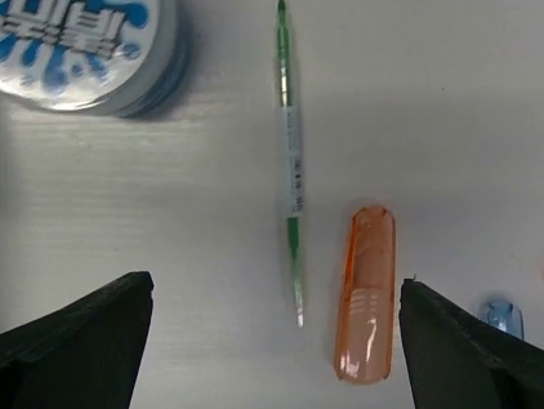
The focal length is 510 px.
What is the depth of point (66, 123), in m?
0.213
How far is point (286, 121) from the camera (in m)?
0.223
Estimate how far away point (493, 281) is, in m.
0.250
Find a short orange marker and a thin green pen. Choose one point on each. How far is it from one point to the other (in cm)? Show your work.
Short orange marker: at (368, 290), depth ≈ 23.2 cm
Thin green pen: at (290, 163), depth ≈ 22.6 cm
Offset in the image plane ≈ 6.8 cm
Depth offset = 23.2 - 22.6 = 0.6 cm
Straight-line distance = sqrt(offset in the image plane^2 + depth offset^2) = sqrt(6.8^2 + 0.6^2) = 6.8 cm
